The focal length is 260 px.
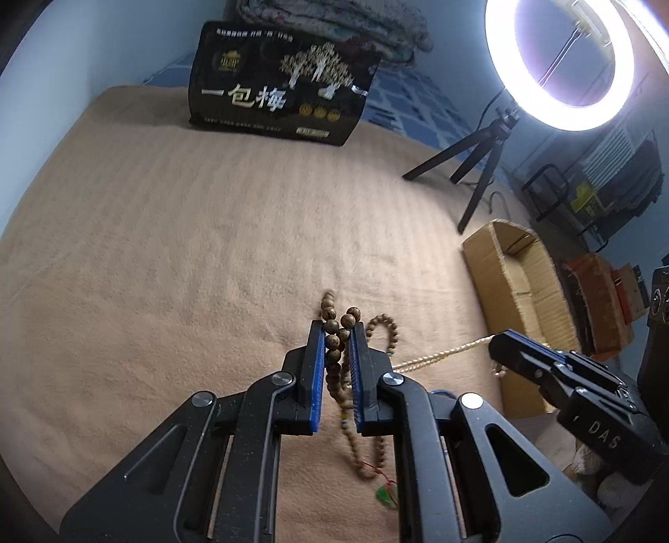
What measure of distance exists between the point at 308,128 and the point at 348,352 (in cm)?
30.9

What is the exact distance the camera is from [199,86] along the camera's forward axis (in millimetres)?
228

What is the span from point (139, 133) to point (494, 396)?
0.572m

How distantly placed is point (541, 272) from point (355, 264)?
0.338m

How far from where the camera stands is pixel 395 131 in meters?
0.486

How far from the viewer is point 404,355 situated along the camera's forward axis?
0.745 ft

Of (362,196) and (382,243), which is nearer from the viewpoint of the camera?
(382,243)

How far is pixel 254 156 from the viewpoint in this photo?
290 millimetres

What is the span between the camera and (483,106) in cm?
129.1

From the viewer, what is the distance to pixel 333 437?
17.0 centimetres

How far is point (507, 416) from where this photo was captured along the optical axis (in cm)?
22.2

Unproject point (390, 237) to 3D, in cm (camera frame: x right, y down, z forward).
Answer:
(6.5, -3.1, 29.8)

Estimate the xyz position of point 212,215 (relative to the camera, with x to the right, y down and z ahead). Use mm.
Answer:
(-121, -47, 230)

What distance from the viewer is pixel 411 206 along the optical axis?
346 millimetres

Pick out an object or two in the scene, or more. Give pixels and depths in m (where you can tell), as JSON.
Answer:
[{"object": "tan blanket", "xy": [167, 251], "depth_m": 0.196}, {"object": "long wooden bead necklace", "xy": [350, 311]}, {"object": "pearl strand", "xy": [443, 355]}, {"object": "black bag", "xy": [276, 92], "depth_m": 0.269}]

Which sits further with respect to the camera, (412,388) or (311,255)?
(311,255)

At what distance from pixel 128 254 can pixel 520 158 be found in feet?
7.733

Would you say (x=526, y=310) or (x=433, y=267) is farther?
(x=526, y=310)
